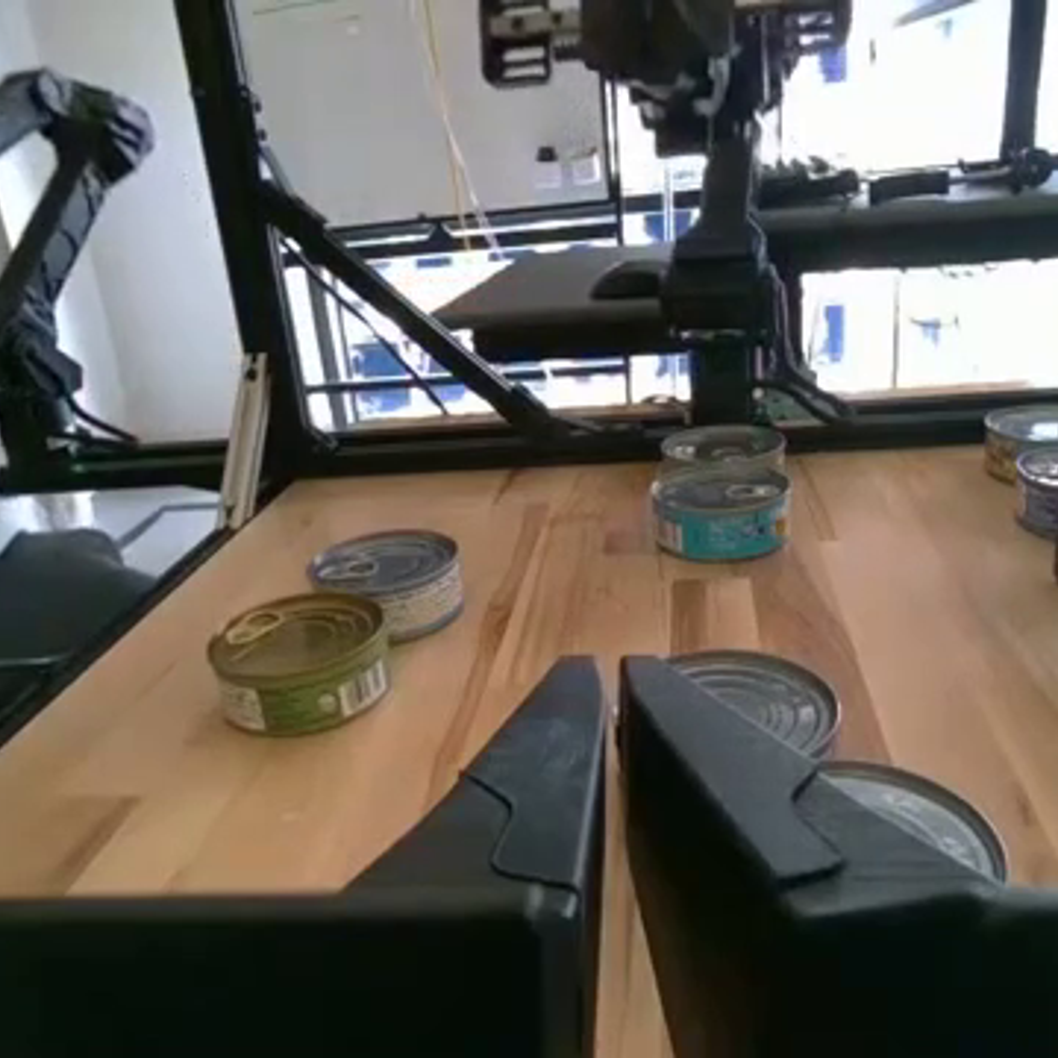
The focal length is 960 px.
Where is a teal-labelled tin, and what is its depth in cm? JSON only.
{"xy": [724, 509], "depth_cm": 56.0}
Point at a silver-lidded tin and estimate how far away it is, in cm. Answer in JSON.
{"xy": [1024, 427], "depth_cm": 63.7}
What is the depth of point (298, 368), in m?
0.800
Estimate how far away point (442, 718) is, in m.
0.441
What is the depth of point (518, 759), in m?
0.078
